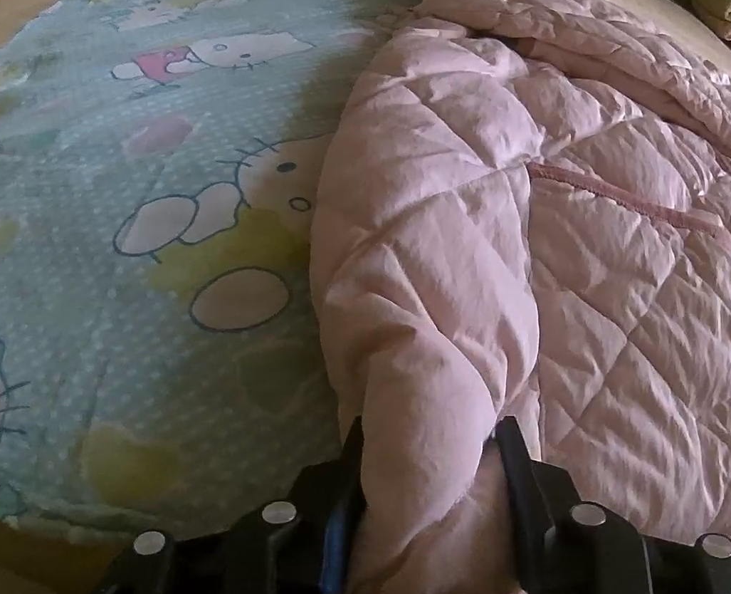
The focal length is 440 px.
What is the depth value of the cartoon-print sheet @ [78, 229]?
[A] 0.163 m [B] 0.273 m [C] 0.097 m [D] 0.058 m
[A]
Please tell me the depth of point [381, 147] as seen from the camera.
[A] 0.069 m [B] 0.106 m [C] 0.161 m
[C]
Give me the direct distance from the cartoon-print sheet @ [78, 229] to point [361, 27].
[A] 0.258 m [B] 0.181 m
[A]
How far does point [568, 278] lie from the point of view of this shot?
[A] 0.151 m [B] 0.258 m
[A]
